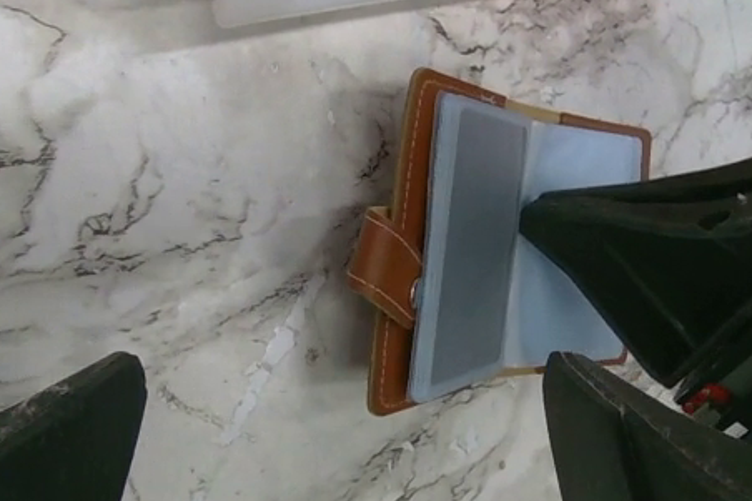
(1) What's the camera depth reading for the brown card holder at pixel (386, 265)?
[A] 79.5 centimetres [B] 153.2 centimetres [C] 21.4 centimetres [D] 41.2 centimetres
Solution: C
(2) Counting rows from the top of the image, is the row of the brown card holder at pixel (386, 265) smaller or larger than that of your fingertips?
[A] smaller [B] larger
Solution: A
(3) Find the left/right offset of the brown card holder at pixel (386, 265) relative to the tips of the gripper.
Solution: 0.9 centimetres right
